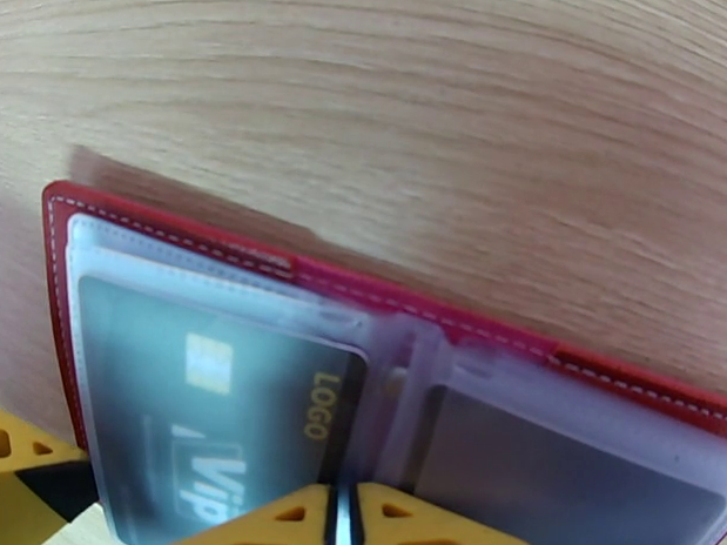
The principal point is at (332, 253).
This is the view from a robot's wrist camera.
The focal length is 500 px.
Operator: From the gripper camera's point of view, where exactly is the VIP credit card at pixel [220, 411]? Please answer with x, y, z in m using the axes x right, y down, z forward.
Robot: (-0.023, 0.029, 0.088)
